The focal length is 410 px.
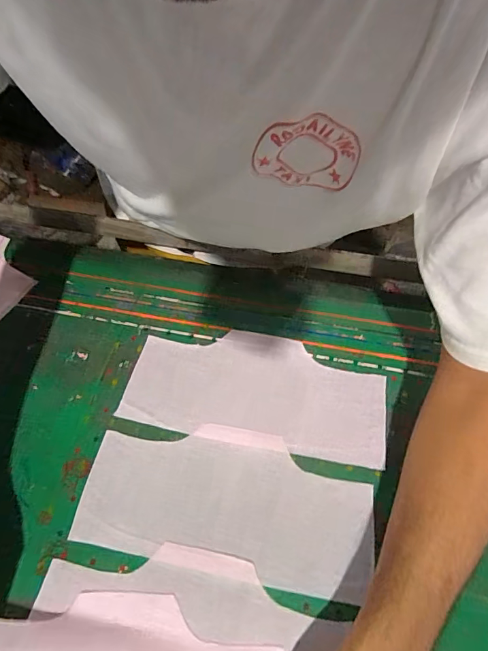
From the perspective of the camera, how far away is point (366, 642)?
291mm

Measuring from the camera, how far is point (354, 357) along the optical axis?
1.635 feet

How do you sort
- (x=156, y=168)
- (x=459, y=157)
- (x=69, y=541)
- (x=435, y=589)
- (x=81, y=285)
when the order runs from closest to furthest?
1. (x=459, y=157)
2. (x=435, y=589)
3. (x=156, y=168)
4. (x=69, y=541)
5. (x=81, y=285)

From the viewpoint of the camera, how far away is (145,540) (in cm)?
39.7

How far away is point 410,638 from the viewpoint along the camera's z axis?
0.935ft

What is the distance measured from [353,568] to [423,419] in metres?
0.159

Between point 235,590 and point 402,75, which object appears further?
point 235,590

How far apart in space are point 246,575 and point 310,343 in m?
0.260

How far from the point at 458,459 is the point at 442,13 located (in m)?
0.286

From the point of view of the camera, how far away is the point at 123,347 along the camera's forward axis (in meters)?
0.511

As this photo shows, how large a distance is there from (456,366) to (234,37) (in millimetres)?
299

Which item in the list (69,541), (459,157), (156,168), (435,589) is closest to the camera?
(459,157)

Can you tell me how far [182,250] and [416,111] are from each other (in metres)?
0.454

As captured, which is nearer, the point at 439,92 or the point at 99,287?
the point at 439,92

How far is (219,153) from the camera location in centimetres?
30.4

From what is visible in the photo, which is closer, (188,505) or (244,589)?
(244,589)

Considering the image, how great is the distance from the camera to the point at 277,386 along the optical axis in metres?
0.481

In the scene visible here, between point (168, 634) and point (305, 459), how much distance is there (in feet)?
0.651

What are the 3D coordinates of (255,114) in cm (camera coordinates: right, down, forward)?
(0.7, -13.5, 26.2)

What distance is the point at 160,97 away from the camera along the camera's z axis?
266 millimetres

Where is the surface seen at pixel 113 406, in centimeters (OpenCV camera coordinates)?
(-15.0, 9.3, 47.0)

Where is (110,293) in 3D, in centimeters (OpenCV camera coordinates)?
(-18.0, -4.3, 55.0)

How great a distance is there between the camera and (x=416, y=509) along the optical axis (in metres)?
0.322
